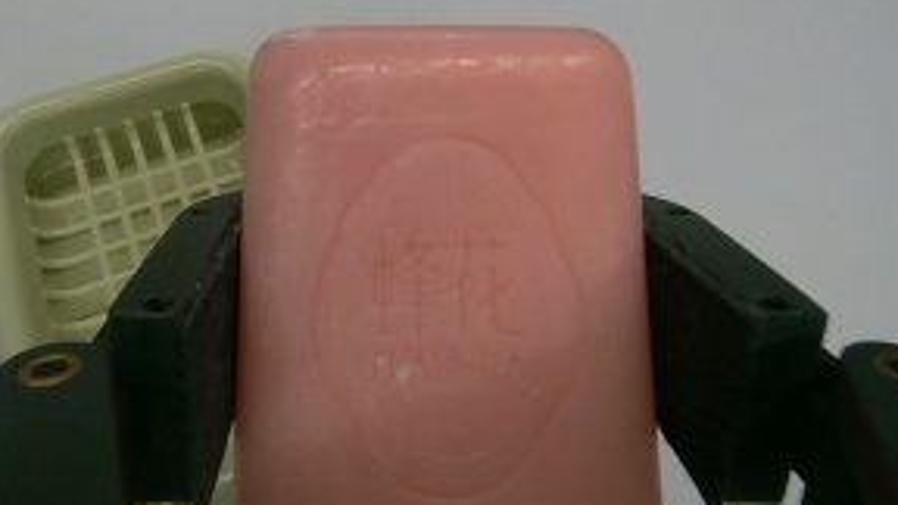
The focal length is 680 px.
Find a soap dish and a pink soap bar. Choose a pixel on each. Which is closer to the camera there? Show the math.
Soap dish: at (98, 157), depth ≈ 20.4 cm
Pink soap bar: at (447, 431), depth ≈ 7.2 cm
Depths: 7.2 < 20.4
Closer: pink soap bar
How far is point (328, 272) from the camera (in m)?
0.075
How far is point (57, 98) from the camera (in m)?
0.193
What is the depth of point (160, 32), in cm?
24.8
